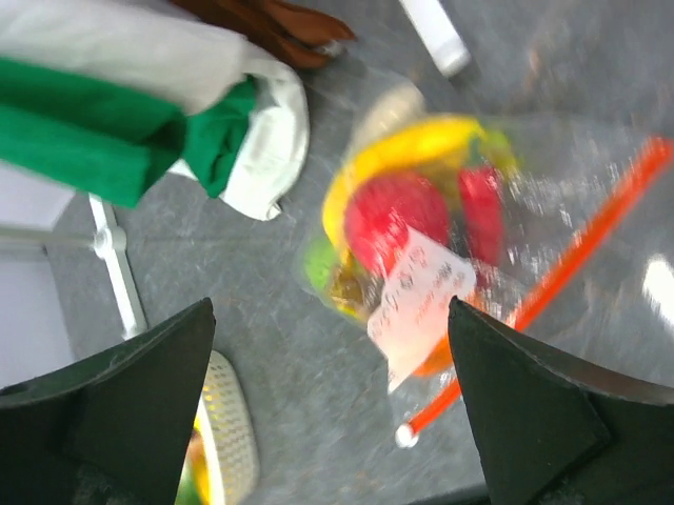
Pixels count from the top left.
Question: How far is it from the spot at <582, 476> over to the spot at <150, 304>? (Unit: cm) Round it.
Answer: 69 centimetres.

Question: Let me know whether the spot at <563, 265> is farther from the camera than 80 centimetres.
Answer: No.

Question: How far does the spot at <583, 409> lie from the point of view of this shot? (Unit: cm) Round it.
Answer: 7 centimetres.

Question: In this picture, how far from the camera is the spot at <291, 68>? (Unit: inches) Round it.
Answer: 16 inches.

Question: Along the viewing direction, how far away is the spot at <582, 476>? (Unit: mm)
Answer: 70 millimetres.

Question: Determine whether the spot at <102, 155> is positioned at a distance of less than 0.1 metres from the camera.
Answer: No.

